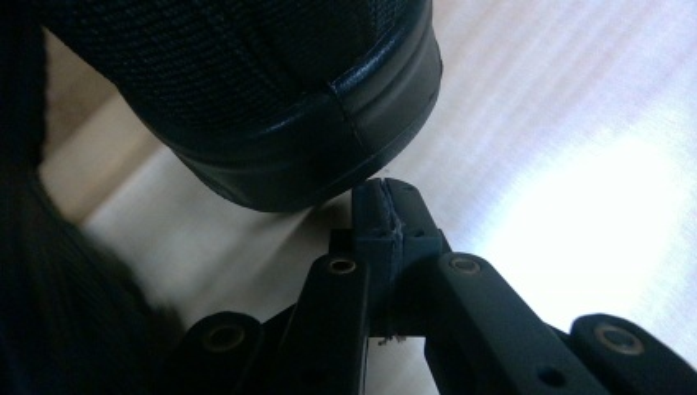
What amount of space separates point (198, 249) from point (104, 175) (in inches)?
2.11

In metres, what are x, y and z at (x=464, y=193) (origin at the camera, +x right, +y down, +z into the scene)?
(0.044, -0.001, 0.133)

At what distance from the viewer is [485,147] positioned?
136 mm

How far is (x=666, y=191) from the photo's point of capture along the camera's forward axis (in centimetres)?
12.5

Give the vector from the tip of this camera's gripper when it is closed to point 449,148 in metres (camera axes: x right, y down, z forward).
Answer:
(0.029, -0.025, 0.025)

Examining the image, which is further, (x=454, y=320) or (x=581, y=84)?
(x=581, y=84)

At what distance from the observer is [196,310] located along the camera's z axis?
134 millimetres

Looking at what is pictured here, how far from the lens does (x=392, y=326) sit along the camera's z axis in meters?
0.09

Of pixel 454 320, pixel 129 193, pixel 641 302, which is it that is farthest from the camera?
pixel 129 193

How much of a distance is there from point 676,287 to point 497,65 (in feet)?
0.33

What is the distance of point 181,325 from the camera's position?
134 millimetres

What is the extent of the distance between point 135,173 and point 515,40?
0.16m

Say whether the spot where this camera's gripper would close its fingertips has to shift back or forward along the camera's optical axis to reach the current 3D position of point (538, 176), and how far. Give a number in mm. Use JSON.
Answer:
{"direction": "forward", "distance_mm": 19}

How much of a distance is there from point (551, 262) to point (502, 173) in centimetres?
3.6

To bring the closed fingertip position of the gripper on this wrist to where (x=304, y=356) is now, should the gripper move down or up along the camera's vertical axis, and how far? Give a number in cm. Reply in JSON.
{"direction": "down", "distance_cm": 1.7}

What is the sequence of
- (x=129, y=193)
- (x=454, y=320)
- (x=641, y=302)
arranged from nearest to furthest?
(x=454, y=320)
(x=641, y=302)
(x=129, y=193)

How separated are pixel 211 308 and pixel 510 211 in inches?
4.61

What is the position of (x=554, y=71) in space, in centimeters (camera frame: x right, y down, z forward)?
(8.1, -4.9, 13.8)

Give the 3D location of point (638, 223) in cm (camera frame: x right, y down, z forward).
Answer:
(10.3, 0.9, 12.4)

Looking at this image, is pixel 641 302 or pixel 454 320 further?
pixel 641 302

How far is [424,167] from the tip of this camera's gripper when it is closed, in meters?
0.04

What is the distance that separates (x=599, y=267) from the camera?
12.3 cm

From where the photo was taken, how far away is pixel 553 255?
0.12 meters

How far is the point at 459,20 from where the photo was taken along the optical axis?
0.476 feet

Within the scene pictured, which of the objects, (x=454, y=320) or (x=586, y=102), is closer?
(x=454, y=320)

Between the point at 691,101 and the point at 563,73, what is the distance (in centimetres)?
4.4

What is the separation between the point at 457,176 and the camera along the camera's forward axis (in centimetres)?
13.5
